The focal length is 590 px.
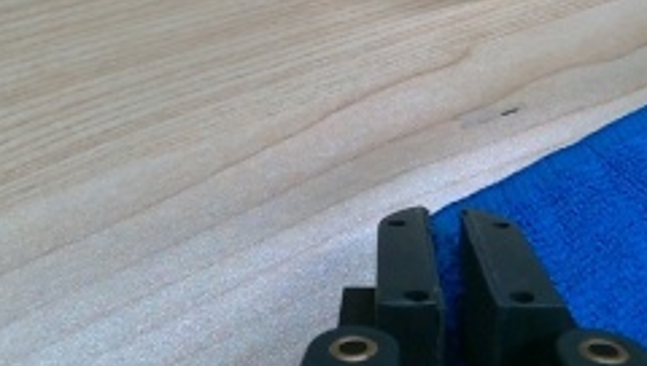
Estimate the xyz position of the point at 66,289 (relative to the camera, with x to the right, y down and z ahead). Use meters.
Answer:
(-0.045, 0.019, 0.108)

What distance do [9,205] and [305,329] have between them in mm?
61

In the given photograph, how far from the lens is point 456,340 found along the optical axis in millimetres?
93

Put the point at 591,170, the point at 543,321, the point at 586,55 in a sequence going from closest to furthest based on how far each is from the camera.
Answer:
1. the point at 543,321
2. the point at 591,170
3. the point at 586,55

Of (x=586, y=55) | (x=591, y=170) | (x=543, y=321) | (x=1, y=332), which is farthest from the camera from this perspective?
(x=586, y=55)

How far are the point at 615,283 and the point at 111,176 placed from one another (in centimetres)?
9.9

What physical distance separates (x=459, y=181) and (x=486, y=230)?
3.7cm

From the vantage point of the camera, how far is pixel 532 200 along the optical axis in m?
0.120

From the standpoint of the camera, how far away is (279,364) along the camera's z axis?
0.103 metres

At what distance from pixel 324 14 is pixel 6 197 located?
0.086m

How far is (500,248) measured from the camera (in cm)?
8.7

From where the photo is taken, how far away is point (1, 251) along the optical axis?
111 millimetres

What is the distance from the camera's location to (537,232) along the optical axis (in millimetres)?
107

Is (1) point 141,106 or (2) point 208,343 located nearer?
(2) point 208,343

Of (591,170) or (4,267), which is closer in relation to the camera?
(4,267)

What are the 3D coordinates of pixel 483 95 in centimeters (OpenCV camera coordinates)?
(4.1, -2.2, 14.6)

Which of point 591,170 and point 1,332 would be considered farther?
point 591,170

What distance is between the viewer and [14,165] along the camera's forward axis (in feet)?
0.400

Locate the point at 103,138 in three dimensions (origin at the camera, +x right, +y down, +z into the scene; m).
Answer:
(-0.045, -0.009, 0.128)

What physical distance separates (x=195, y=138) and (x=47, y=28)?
0.151ft

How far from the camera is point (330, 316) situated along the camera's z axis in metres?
0.109

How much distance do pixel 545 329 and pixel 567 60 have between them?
10.6 centimetres

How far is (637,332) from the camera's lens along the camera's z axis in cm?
9.3
